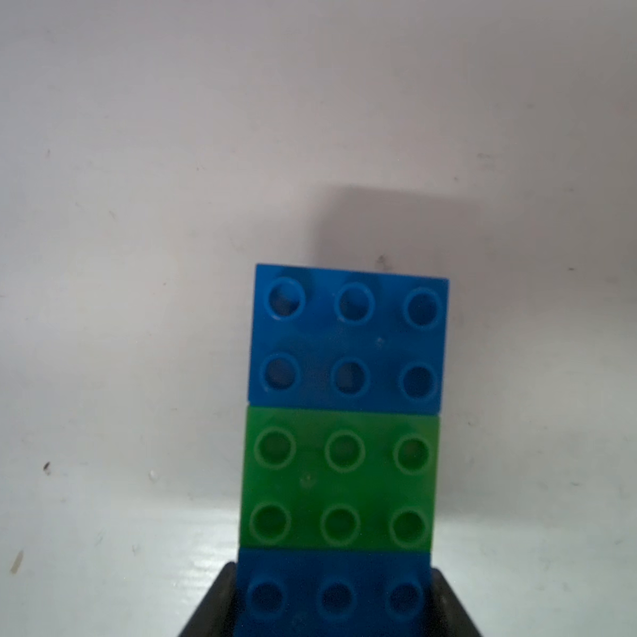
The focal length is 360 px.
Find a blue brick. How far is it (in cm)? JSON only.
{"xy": [308, 593], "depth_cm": 7.7}
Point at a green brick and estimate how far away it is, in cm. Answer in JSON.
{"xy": [340, 472], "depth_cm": 7.7}
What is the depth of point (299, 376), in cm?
7.7
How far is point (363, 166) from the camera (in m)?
0.131
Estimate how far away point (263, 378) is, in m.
0.076
